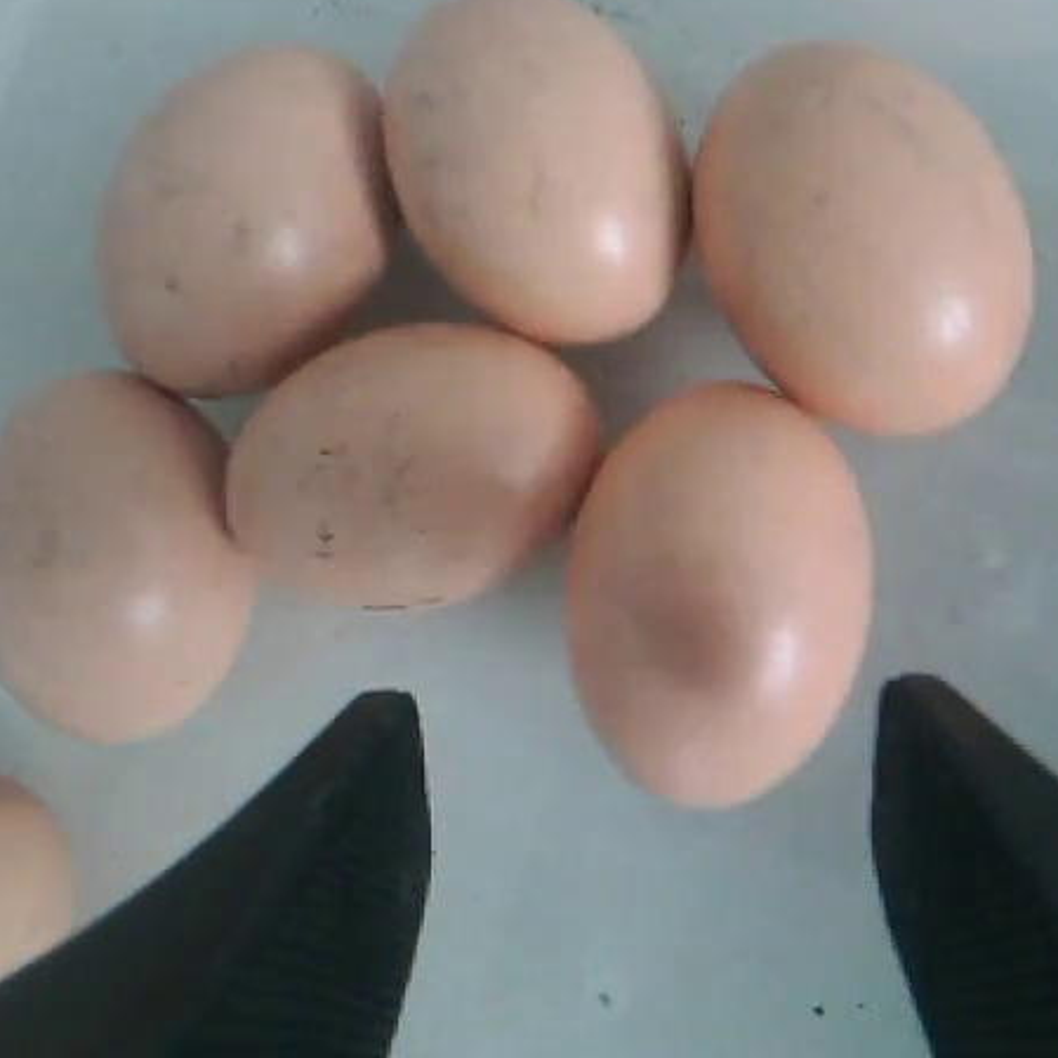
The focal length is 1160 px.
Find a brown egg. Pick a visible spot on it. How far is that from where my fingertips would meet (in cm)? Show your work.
Where the fingertips would meet: pixel (647, 773), depth ≈ 12.0 cm
Brown egg: pixel (858, 210), depth ≈ 14.6 cm
Forward = object depth − fingertip depth = 14.6 − 12.0 = 2.6 cm
Right of the fingertips ≈ 2.7 cm
Down from the fingertips ≈ -6.3 cm
Straight-line distance = √(forward² + right² + down²) = √(2.6² + 2.7² + (-6.3)²) = 7.3 cm
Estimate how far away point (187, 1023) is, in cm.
6.4
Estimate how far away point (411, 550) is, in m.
0.158
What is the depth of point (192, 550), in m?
0.173
